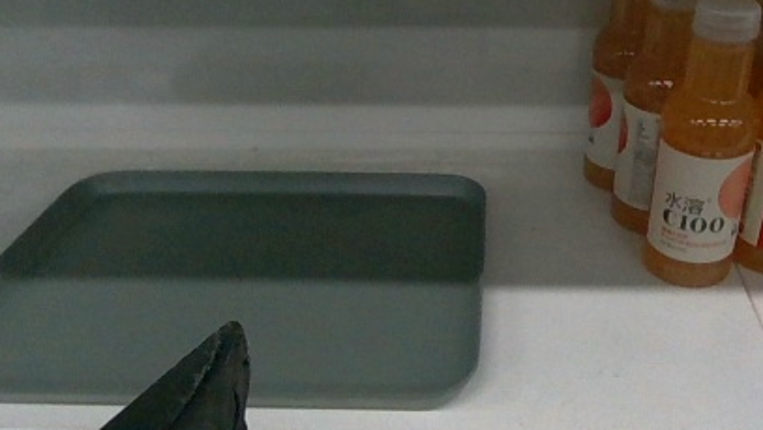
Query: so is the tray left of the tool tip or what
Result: Yes
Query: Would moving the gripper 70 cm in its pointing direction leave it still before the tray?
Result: No
